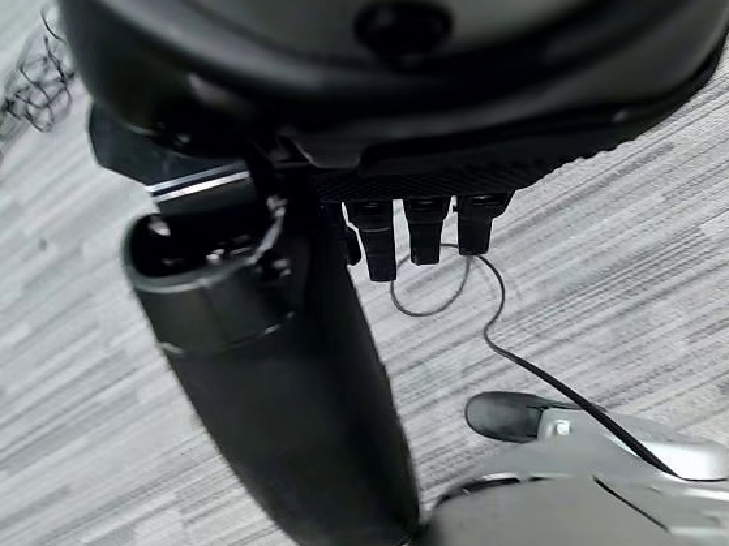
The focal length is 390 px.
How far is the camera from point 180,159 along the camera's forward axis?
67mm

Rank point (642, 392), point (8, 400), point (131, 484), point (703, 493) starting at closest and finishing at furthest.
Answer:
point (703, 493) < point (642, 392) < point (131, 484) < point (8, 400)

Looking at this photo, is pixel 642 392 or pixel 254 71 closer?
pixel 254 71

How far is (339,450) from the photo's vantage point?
3.52 inches

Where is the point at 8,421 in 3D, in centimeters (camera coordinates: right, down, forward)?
(-86.9, 36.4, 97.7)

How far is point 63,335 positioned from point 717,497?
1.18m

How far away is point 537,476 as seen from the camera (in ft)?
0.58

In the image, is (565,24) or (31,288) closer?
(565,24)

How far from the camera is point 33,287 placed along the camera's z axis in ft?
3.44

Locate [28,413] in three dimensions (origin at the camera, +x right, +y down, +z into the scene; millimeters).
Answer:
(-798, 336, 952)

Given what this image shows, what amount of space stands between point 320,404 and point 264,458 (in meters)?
0.02

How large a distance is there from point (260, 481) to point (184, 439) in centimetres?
80.6

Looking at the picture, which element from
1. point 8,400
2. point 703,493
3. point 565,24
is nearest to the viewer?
point 565,24

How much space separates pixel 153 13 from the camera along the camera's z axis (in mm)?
48

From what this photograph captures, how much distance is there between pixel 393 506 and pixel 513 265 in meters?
0.59

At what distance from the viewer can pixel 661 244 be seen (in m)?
0.58

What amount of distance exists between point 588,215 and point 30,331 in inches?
50.25

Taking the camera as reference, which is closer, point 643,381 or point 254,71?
point 254,71

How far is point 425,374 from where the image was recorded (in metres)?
0.64

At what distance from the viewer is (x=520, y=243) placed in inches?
25.46

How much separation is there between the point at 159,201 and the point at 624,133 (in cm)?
7.8

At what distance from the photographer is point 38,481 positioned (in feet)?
2.92

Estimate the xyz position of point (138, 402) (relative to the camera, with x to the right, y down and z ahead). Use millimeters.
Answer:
(-466, 268, 827)
